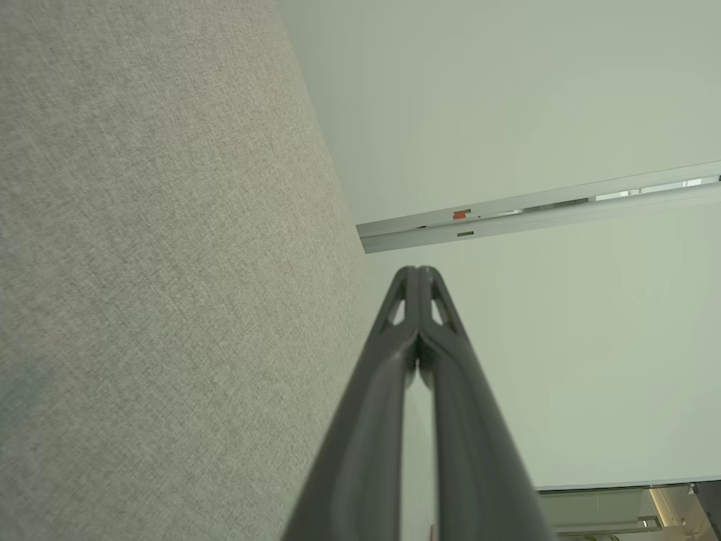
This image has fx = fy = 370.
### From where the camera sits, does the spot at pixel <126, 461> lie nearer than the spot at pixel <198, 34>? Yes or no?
Yes.

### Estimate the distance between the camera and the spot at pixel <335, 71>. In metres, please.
0.652m.

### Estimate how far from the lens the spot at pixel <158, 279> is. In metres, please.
0.183m.

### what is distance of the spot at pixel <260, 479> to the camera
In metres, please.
0.227m.

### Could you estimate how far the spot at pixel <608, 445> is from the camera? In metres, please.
0.977m.

